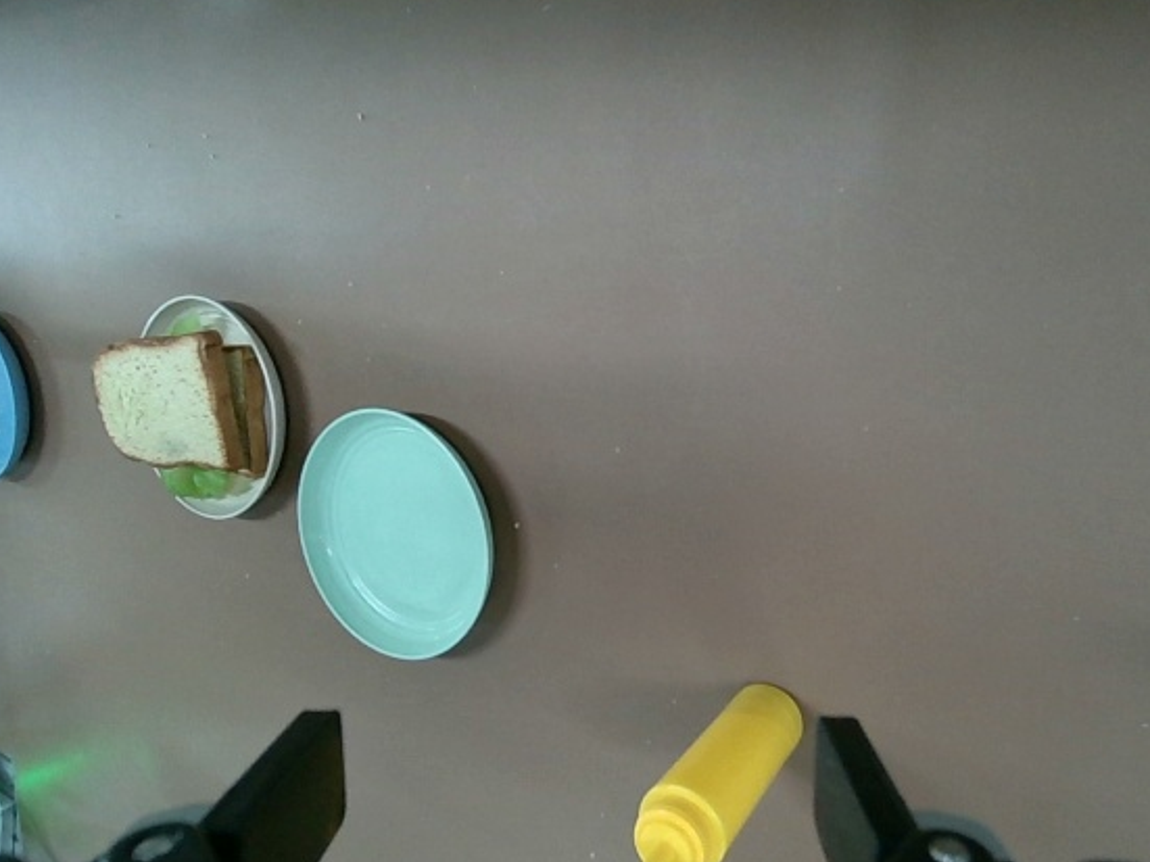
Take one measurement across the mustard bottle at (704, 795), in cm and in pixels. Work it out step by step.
Physical size ~ 4.8 cm
Edges: (664, 774), (747, 819)
Size in pixels = sqrt((747 - 664)**2 + (819 - 774)**2) = 94 px
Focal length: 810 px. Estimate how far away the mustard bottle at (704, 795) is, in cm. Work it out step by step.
Depth = focal length * physical size / size in pixels = 810 * 4.8 / 94 = 41.4 cm
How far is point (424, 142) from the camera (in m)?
0.58
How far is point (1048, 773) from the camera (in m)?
0.44
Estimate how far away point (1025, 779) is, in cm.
44.9
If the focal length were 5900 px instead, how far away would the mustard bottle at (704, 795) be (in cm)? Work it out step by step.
Depth = focal length * physical size / size in pixels = 5900 * 4.8 / 94 = 301.3 cm
